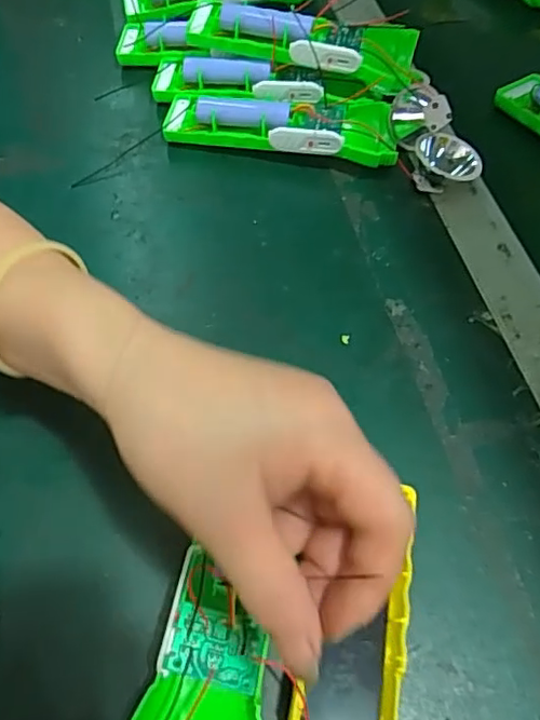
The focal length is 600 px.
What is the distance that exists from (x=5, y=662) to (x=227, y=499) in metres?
0.16

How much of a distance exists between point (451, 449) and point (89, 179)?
0.29 metres

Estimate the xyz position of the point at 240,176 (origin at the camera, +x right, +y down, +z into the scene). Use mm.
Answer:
(-22, -131, 415)

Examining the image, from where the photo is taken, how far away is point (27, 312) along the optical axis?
0.741 feet

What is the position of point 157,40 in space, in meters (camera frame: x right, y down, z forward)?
(-0.088, -0.251, 0.442)

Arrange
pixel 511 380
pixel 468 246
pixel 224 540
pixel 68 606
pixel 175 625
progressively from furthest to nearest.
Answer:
pixel 468 246 → pixel 511 380 → pixel 68 606 → pixel 175 625 → pixel 224 540

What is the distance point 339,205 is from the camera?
0.40 meters

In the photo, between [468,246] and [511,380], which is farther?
[468,246]

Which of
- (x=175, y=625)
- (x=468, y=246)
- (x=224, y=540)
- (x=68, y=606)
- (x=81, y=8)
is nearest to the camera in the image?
(x=224, y=540)

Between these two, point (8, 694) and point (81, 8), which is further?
point (81, 8)

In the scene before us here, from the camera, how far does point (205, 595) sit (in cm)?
26.5

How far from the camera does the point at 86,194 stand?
1.306 feet

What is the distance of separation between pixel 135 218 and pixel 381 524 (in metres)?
0.27

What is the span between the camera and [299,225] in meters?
0.39

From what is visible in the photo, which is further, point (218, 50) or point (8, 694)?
point (218, 50)

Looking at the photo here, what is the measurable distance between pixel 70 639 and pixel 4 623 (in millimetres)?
31

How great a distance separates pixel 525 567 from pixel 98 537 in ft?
0.66

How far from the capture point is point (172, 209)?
1.294 ft

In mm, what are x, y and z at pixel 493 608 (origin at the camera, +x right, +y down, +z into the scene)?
(99, 110, 298)

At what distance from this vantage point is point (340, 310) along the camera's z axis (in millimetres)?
363

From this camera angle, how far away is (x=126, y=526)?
303 mm

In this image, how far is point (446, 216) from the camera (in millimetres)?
406

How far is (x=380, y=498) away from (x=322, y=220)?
0.24 meters
